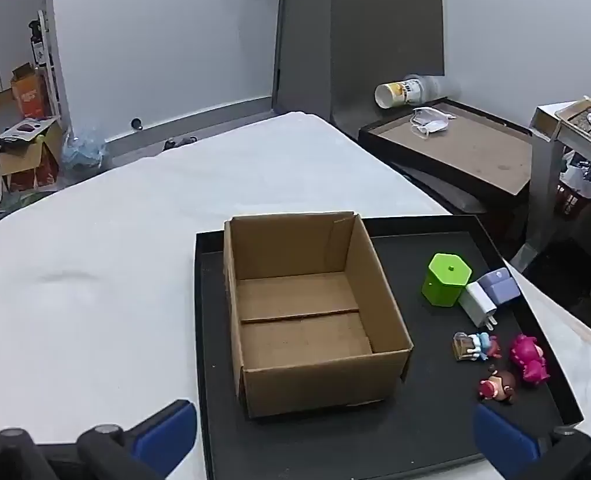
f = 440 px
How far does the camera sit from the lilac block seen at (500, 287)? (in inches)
Seen from the camera, the lilac block seen at (500, 287) lies at a depth of 19.8 in.
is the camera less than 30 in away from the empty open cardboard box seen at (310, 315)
Yes.
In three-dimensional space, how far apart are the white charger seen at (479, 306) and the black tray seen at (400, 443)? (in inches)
The segment joining the white charger seen at (479, 306) and the black tray seen at (400, 443) has a length of 7.9 in.
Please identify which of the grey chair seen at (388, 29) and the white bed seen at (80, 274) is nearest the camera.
From the camera's viewpoint, the closer of the grey chair seen at (388, 29) and the white bed seen at (80, 274) is the white bed.
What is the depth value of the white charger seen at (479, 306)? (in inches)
In this image, the depth of the white charger seen at (479, 306) is roughly 19.4 in.
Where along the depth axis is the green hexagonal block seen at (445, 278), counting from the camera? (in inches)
From where the picture was taken, the green hexagonal block seen at (445, 278) is about 19.7 in away.
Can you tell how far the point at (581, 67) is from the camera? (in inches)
From the lens, the point at (581, 67) is about 31.0 in away.
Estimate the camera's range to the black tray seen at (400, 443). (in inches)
Measured from the camera, the black tray seen at (400, 443) is 15.3 in away.
